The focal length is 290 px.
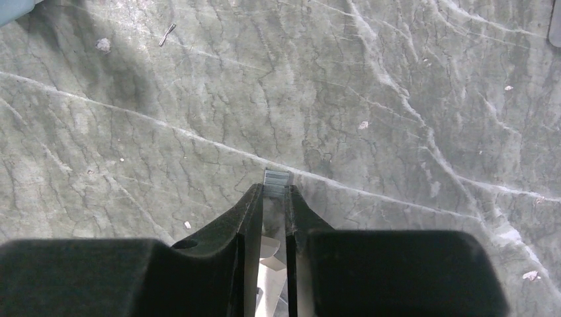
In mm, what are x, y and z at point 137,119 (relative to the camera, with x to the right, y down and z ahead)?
(-74, -19, 143)

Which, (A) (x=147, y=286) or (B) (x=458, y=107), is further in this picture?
(B) (x=458, y=107)

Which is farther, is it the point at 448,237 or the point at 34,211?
the point at 34,211

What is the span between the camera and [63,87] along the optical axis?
0.14 meters

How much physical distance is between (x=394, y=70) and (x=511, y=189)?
96 millimetres

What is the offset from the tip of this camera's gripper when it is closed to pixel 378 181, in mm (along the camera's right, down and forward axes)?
(56, -6, 5)

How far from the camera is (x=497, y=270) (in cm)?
17.0

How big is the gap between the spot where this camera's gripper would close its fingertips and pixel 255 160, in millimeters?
20

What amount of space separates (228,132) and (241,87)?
0.077ft

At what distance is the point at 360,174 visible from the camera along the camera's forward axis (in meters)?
0.15

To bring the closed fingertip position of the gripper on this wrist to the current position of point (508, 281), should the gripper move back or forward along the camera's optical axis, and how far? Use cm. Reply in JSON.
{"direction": "forward", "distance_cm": 2.3}

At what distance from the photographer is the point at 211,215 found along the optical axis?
156 millimetres

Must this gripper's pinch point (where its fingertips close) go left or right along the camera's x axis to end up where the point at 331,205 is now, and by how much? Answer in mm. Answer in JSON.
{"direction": "right", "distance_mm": 31}

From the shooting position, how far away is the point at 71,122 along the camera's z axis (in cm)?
14.2

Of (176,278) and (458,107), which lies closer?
(176,278)

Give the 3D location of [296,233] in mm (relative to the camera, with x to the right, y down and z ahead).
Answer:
(3, 22, 83)

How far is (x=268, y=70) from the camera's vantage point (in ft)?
0.46

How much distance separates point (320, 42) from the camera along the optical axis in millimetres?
137

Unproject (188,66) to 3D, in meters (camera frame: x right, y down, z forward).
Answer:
(-0.047, -0.044, 0.137)

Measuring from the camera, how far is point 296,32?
0.444ft

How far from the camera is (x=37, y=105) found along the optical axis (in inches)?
5.50

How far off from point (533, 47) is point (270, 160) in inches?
5.58

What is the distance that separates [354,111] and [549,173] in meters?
0.12

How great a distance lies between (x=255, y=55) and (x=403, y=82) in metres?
0.07

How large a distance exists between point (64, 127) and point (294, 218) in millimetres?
128
